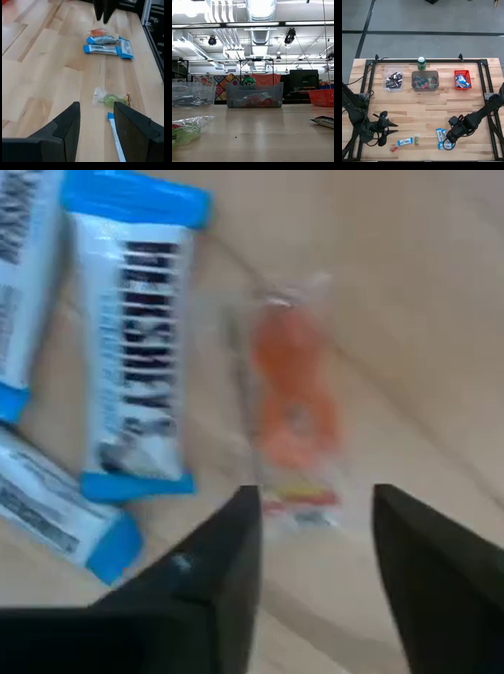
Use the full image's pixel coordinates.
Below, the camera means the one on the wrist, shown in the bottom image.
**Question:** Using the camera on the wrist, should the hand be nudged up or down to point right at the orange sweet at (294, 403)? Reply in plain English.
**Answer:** For pointing at the orange sweet at (294, 403), the required shift in the wrist image is up.

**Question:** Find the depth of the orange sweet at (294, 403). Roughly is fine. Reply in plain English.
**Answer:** From the viewpoint of this photo, the orange sweet at (294, 403) is 0.13 m away.

